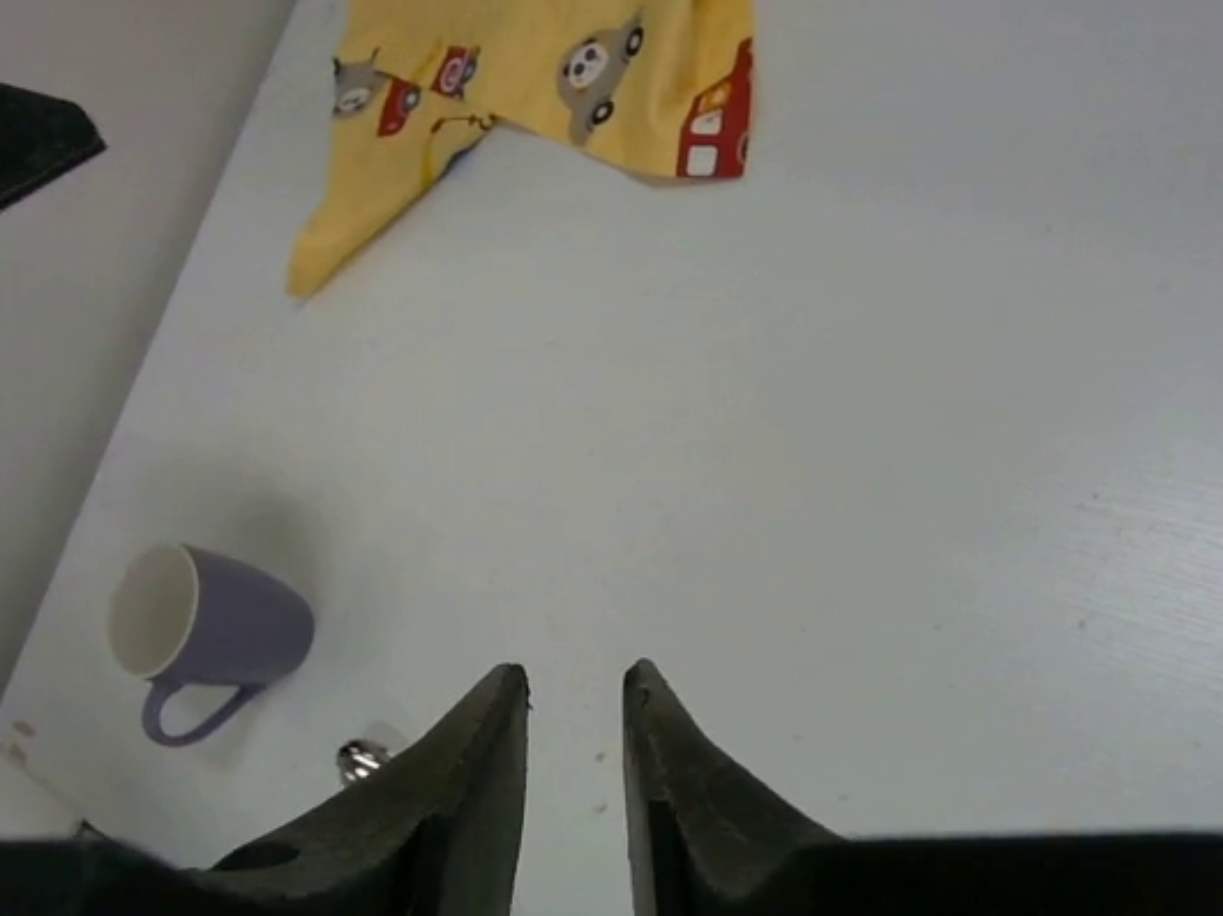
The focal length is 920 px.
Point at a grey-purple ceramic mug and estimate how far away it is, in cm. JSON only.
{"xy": [199, 617], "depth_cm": 51.0}
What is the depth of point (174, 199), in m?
0.776
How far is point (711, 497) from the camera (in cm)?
49.2
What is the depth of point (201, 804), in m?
0.615
